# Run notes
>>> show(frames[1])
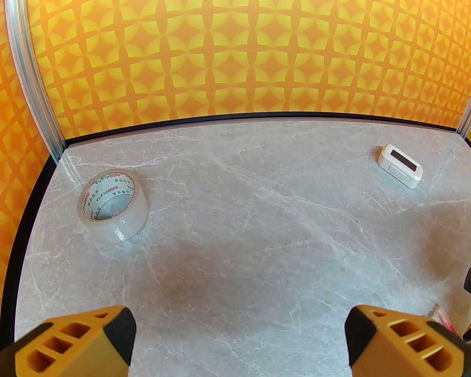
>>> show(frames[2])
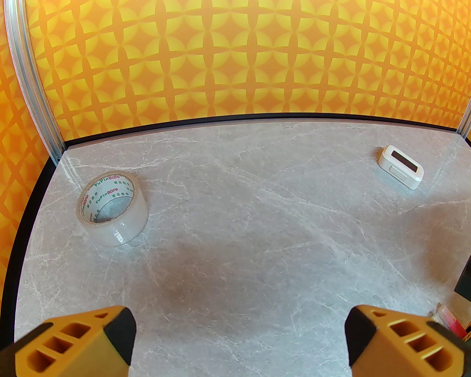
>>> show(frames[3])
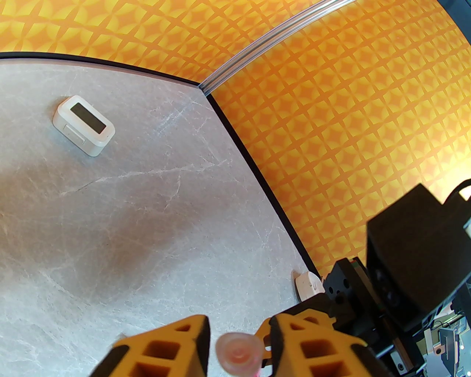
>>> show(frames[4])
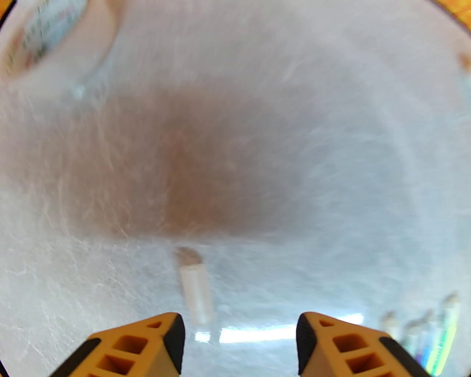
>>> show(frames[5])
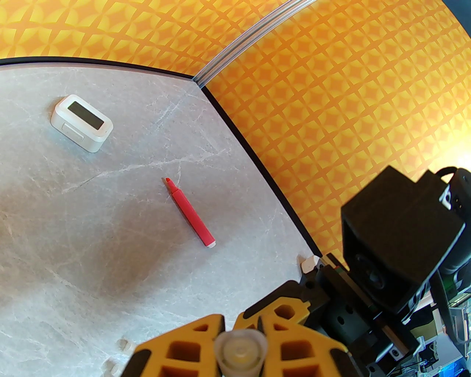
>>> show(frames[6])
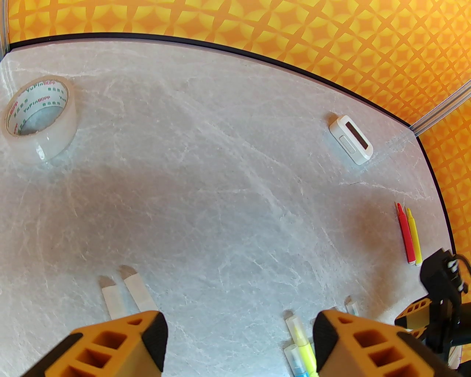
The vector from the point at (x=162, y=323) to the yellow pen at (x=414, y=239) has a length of 48.1 cm.
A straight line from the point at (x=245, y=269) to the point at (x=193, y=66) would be 29.2 cm long.
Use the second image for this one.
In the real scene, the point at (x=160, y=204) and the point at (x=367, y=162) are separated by 34.4 cm, point to point.
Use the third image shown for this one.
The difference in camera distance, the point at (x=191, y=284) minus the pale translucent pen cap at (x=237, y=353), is 24.8 cm.
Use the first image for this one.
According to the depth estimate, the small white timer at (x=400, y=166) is 34.6 cm from the camera.
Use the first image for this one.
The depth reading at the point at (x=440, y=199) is 33.1 cm.
